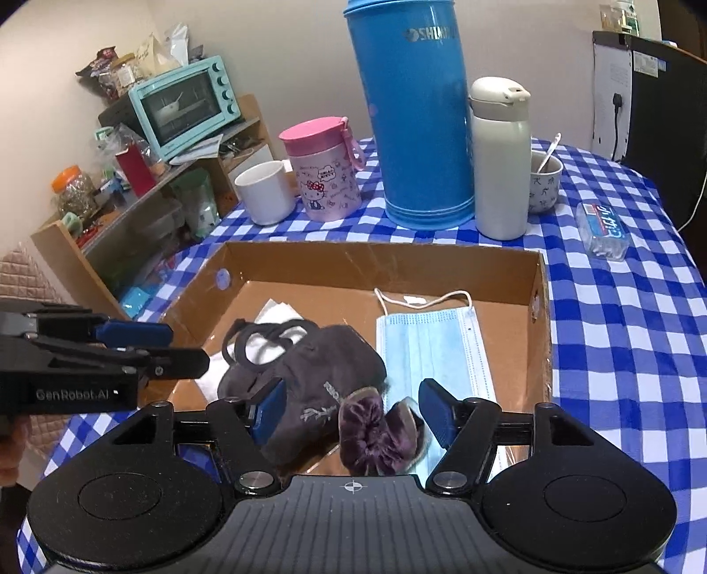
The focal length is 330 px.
**How much larger is the depth of the teal oven at <185, 105> than that of the light blue surgical mask at <429, 344> (cm)? Tell me briefly.**
62.7cm.

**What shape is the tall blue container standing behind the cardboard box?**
It is a tall cylinder.

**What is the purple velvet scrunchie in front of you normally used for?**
It is normally used for tying back hair.

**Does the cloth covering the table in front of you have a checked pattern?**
Yes, it does.

